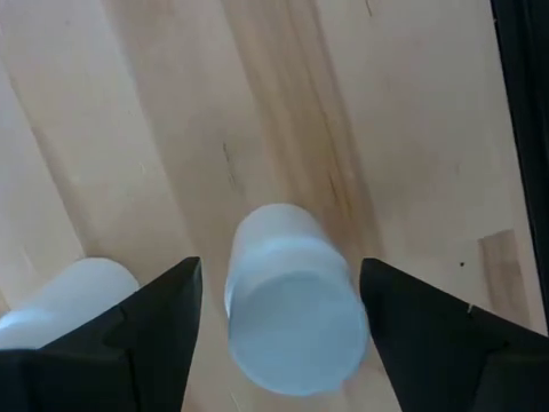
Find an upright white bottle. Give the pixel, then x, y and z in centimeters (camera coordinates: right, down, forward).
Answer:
(294, 299), at (0.4, 2.1, 8.5)

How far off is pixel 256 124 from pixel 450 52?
0.088 m

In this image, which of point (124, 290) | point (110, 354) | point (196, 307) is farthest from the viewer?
point (124, 290)

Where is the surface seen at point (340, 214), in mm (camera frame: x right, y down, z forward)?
(29, 4, 170)

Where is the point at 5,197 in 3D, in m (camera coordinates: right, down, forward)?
(-0.117, -0.004, 0.152)

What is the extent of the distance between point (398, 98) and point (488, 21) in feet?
0.159

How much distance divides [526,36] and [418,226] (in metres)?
0.091

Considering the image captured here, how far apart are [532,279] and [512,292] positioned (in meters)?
0.011

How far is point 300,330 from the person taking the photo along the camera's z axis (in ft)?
0.281

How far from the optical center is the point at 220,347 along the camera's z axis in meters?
0.177

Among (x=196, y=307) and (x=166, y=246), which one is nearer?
(x=196, y=307)

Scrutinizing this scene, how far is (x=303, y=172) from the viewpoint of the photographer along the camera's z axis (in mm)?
165

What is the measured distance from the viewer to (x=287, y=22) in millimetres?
153

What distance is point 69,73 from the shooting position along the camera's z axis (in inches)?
5.76

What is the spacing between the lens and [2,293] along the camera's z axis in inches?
6.31

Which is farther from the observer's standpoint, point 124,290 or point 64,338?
point 124,290

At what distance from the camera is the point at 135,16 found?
0.477 ft

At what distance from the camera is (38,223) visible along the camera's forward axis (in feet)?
0.513
